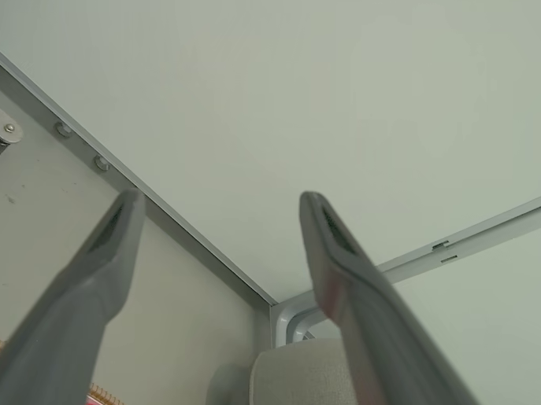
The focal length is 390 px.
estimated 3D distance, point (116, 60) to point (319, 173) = 41 centimeters
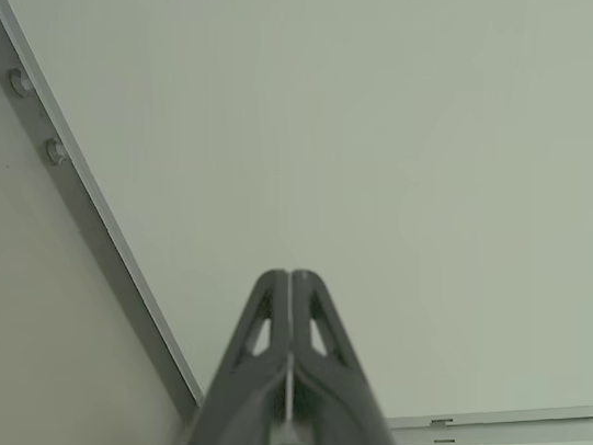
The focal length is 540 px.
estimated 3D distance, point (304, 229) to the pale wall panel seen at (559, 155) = 31 centimeters
